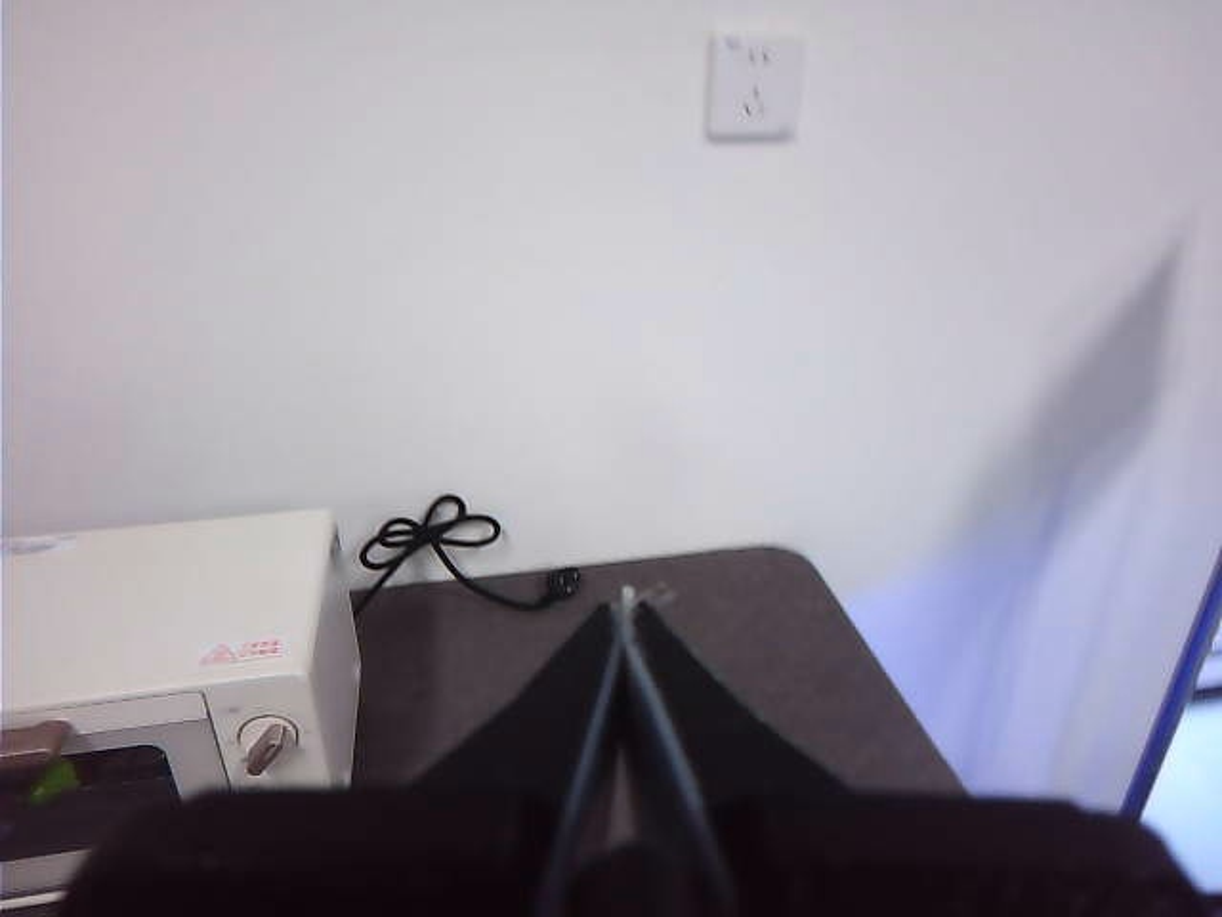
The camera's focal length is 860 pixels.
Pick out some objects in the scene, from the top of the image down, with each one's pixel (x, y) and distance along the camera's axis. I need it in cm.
white wall socket: [755, 81]; 79.5 cm
black power cord: [398, 539]; 91.2 cm
white toaster oven: [147, 665]; 54.8 cm
green object: [60, 778]; 55.7 cm

